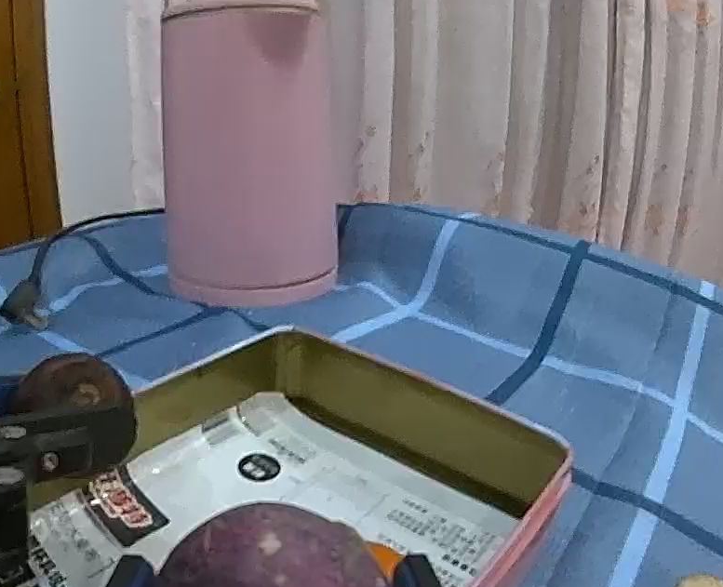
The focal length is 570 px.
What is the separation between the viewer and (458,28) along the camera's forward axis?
1167 millimetres

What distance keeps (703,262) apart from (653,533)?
77.49 inches

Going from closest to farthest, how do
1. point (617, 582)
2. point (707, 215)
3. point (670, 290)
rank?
point (617, 582) < point (670, 290) < point (707, 215)

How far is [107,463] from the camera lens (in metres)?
0.143

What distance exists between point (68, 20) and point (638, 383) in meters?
1.071

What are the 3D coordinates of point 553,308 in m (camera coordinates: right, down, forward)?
(0.137, 0.006, 0.393)

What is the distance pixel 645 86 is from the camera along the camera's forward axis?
141.8cm

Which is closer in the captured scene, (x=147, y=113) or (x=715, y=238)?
(x=147, y=113)

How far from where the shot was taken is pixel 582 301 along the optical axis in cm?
39.0

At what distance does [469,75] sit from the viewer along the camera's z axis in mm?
1205

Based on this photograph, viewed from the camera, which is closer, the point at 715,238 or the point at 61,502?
the point at 61,502

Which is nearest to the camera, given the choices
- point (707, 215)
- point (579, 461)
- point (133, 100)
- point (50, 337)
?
point (579, 461)

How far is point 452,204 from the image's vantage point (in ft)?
4.276

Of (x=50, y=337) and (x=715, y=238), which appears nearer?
(x=50, y=337)

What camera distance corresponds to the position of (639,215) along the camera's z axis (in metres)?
1.529

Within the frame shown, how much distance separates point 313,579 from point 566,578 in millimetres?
147

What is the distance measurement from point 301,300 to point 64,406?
292mm

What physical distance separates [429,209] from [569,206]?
40.26 inches

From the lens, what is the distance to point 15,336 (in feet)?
1.127

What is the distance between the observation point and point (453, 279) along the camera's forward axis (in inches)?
17.11

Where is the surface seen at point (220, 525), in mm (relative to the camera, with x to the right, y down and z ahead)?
(-26, 42, 96)

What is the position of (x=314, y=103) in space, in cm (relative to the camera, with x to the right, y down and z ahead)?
(-2.9, -13.8, 39.5)

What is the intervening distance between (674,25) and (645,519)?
67.10 inches
